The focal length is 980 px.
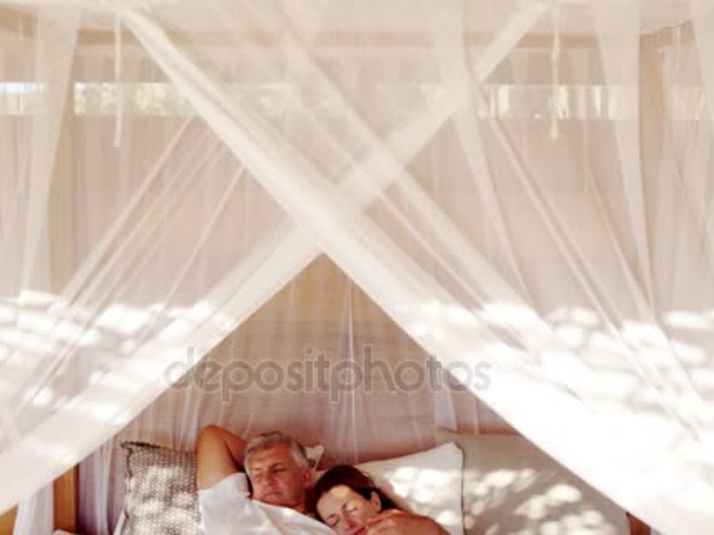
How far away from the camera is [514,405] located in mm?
1970

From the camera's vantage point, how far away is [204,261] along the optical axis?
6.74 ft

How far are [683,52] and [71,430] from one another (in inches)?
60.3

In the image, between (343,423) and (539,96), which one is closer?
(539,96)

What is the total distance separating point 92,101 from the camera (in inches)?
86.5

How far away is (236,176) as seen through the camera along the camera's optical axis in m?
2.06

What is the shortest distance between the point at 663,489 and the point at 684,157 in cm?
67

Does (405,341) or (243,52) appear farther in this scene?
(405,341)

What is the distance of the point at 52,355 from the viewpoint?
2056 millimetres

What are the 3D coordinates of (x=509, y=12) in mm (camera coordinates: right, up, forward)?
(310, 520, 2000)

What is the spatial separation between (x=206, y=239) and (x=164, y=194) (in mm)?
134

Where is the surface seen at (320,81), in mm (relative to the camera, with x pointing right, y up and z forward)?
(-75, 379, 1981)

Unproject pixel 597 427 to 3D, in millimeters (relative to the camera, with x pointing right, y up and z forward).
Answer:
(477, -317, 1951)

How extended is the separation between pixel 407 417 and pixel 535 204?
147 cm

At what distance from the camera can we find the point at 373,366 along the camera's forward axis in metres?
3.22

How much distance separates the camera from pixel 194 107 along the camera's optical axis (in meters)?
2.04

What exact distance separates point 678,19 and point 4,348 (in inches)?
65.1

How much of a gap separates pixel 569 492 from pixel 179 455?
1.24m

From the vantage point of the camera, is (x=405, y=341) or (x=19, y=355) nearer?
(x=19, y=355)

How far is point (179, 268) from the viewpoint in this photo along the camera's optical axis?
6.75ft

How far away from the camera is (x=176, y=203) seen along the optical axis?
208 cm
